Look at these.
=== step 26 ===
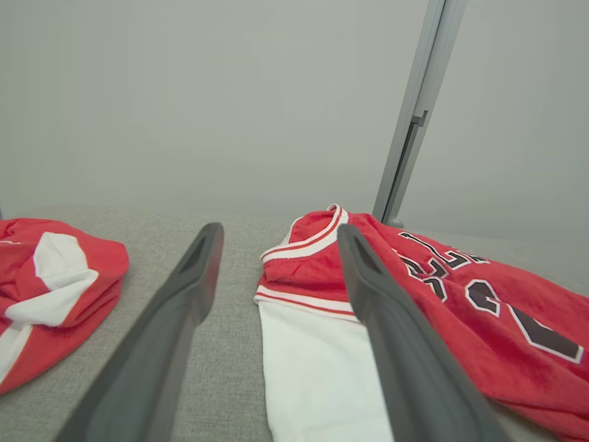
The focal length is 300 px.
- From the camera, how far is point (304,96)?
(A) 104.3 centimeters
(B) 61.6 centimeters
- B
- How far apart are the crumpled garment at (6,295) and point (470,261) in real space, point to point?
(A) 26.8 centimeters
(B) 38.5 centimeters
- B
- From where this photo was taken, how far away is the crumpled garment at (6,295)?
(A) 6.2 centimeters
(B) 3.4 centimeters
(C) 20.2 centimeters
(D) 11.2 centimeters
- C
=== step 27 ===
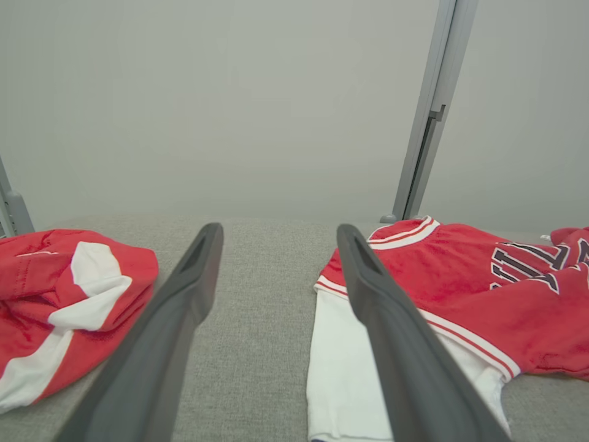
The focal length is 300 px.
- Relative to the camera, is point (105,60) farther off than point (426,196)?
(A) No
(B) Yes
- A
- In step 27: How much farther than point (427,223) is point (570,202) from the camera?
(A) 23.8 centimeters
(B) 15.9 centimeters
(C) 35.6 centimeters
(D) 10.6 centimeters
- C
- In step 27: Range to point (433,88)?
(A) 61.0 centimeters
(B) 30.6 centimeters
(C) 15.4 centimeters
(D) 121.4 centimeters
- A
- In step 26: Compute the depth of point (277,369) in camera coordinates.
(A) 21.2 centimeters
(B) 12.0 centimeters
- A
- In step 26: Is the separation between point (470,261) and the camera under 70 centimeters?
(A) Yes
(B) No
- A
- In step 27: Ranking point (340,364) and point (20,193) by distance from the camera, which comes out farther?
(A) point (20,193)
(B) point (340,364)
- A
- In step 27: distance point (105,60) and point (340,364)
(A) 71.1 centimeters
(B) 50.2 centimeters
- A
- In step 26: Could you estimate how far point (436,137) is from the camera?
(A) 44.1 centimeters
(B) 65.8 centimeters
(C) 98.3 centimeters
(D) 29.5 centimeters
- B
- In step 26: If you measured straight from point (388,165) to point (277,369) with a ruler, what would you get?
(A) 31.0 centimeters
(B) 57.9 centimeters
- B
